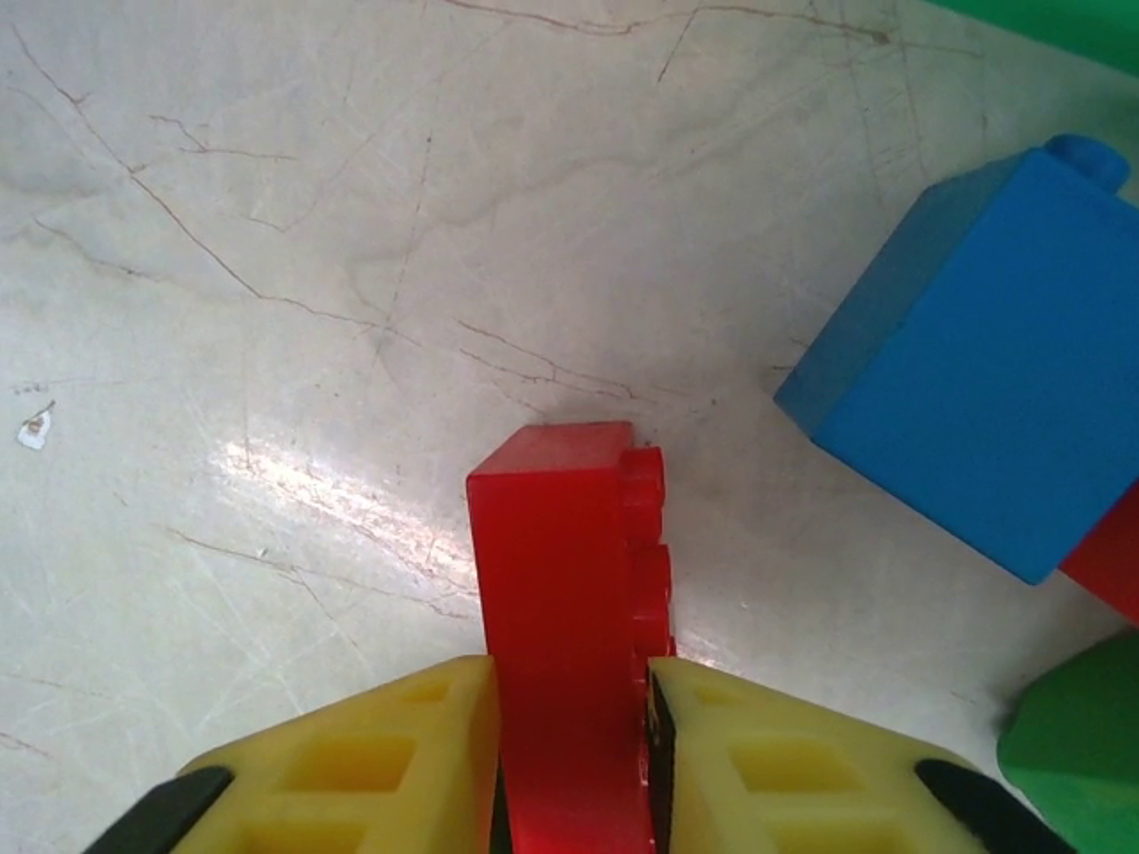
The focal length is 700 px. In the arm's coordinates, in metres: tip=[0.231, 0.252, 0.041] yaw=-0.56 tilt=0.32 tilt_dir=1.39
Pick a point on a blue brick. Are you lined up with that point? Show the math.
Blue brick: pixel (970, 374)
Spot straight below the gripper: (572, 693)
Error right in the image: about 0.045 m
Error up in the image: about 0.043 m
Image right, in the arm's axes = (cos(yaw), sin(yaw)) = (cos(-0.56), sin(-0.56)) = (0.847, -0.531)
Image up, in the arm's axes = (-sin(yaw), cos(yaw)) = (0.531, 0.847)
Move = error right * image right + error up * image up = 0.045 * (0.847, -0.531) + 0.043 * (0.531, 0.847) = (0.061, 0.013) m
New position = tip + move = (0.231, 0.252) + (0.061, 0.013) = (0.292, 0.265) m
Distance to move = sqrt(0.061^2 + 0.013^2) = 0.062 m
Lined up (within 0.02 m)? 0.062 >= 0.02, so no
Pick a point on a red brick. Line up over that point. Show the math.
Red brick: pixel (566, 605)
Spot straight below the gripper: (572, 693)
Error right in the image: about 0.000 m
Error up in the image: about 0.014 m
Image right, in the arm's axes = (cos(yaw), sin(yaw)) = (cos(-0.56), sin(-0.56)) = (0.847, -0.531)
Image up, in the arm's axes = (-sin(yaw), cos(yaw)) = (0.531, 0.847)
Move = error right * image right + error up * image up = 0.000 * (0.847, -0.531) + 0.014 * (0.531, 0.847) = (0.007, 0.012) m
New position = tip + move = (0.231, 0.252) + (0.007, 0.012) = (0.238, 0.264) m
Distance to move = sqrt(0.007^2 + 0.012^2) = 0.014 m
Lined up already (within 0.02 m)? 0.014 < 0.02, so yes
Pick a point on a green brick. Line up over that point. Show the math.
Green brick: pixel (1077, 732)
Spot straight below the gripper: (572, 693)
Error right in the image: about 0.072 m
Error up in the image: about -0.011 m
Image right, in the arm's axes = (cos(yaw), sin(yaw)) = (cos(-0.56), sin(-0.56)) = (0.847, -0.531)
Image up, in the arm's axes = (-sin(yaw), cos(yaw)) = (0.531, 0.847)
Move = error right * image right + error up * image up = 0.072 * (0.847, -0.531) + (-0.011) * (0.531, 0.847) = (0.055, -0.048) m
New position = tip + move = (0.231, 0.252) + (0.055, -0.048) = (0.286, 0.204) m
Distance to move = sqrt(0.055^2 + (-0.048)^2) = 0.073 m
Lined up already (within 0.02 m)? 0.073 >= 0.02, so no
